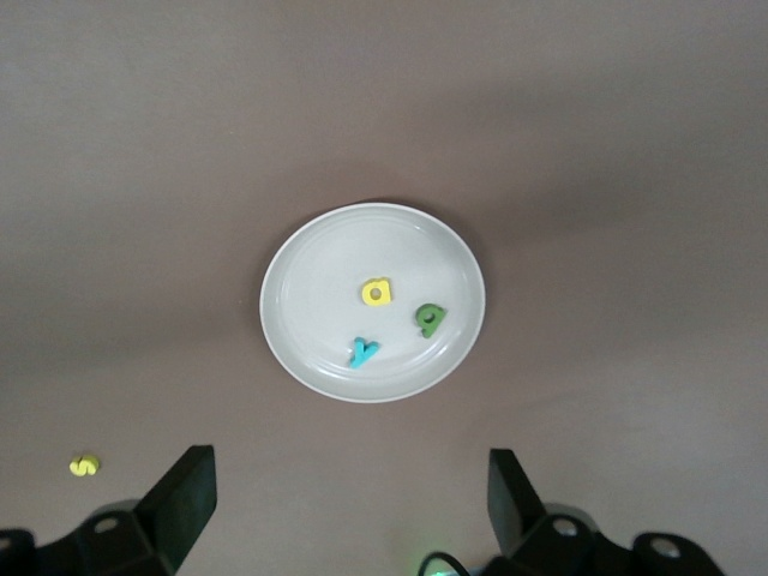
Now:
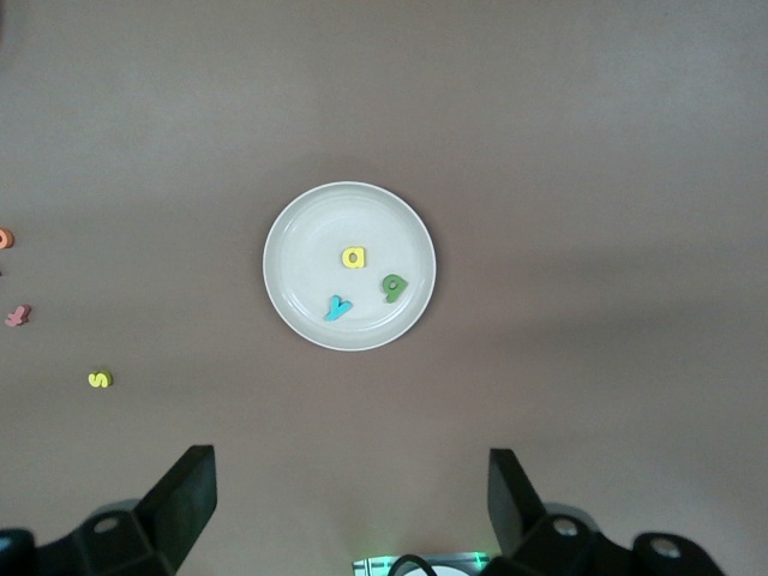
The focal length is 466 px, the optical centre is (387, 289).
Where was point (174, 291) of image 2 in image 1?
[152, 359]
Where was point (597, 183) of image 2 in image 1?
[685, 156]
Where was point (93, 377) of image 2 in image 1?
[75, 465]
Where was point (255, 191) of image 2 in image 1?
[232, 225]
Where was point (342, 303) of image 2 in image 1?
[368, 345]
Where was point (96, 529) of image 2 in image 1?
on the gripper
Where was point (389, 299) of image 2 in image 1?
[426, 333]
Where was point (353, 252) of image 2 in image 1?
[375, 287]
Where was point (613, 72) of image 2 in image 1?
out of view
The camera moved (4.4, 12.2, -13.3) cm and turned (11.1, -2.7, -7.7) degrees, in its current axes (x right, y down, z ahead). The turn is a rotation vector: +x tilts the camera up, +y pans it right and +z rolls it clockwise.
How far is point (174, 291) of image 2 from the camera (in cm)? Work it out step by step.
In image 1: (152, 359)
Lens distortion: small
With the camera's turn undone = (152, 359) rotated by (-11.1, 2.7, 7.7) degrees = (156, 420)
Shift in y = 420 - 291 = 129 px
Pixels from centre = 420 - 289 = 131 px
Depth = (focal length * move down - pixels from centre * move ahead) / shift = (466 * 12.2 - 131 * (-13.3)) / 129 = (5685.2 - (-1742.3)) / 129 = 7427.5 / 129 = 57.6 cm
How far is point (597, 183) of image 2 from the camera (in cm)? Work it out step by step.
In image 1: (685, 156)
Lens distortion: small
With the camera's turn undone = (685, 156) rotated by (-11.1, 2.7, 7.7) degrees = (717, 289)
Shift in x = 717 - 597 = 120 px
Pixels from centre = 717 - 387 = 330 px
Depth = (focal length * move right - pixels from centre * move ahead) / shift = (466 * 4.4 - 330 * (-13.3)) / 120 = (2050.4 - (-4389)) / 120 = 6439.4 / 120 = 53.7 cm
